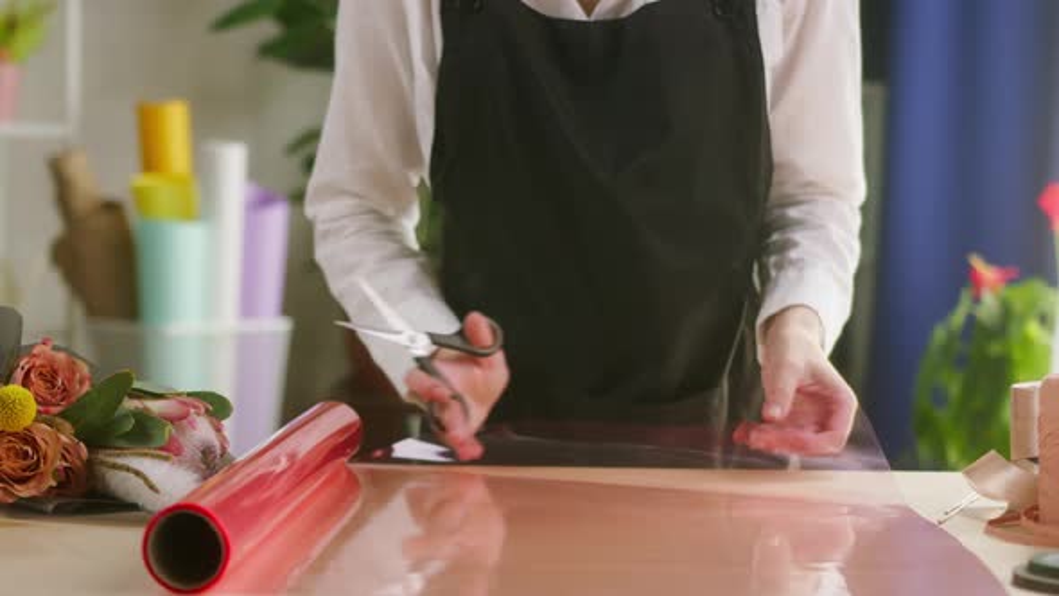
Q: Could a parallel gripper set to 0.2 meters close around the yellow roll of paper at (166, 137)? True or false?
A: True.
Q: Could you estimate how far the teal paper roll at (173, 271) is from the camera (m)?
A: ~4.239 meters.
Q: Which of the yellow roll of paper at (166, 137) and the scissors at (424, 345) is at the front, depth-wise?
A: The scissors.
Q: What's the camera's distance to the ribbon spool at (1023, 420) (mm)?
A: ~2715 millimeters.
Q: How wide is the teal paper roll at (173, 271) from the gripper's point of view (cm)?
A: ~12.2 centimeters.
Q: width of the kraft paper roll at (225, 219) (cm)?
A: ~6.5 centimeters.
